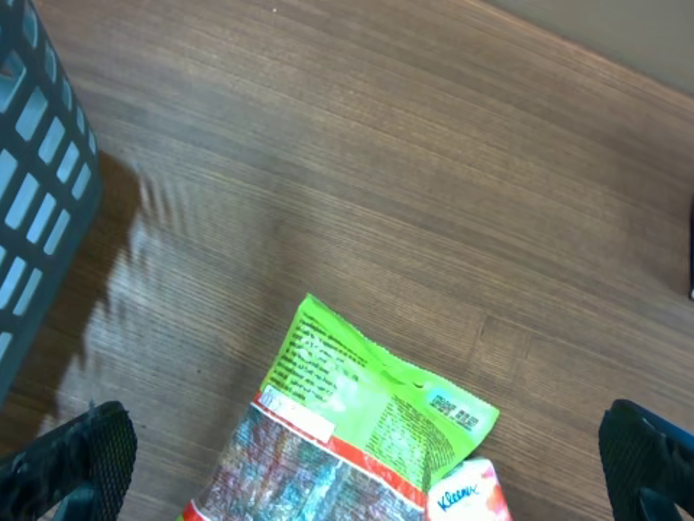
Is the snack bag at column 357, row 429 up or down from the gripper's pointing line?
down
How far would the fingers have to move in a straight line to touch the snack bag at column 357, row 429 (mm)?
186
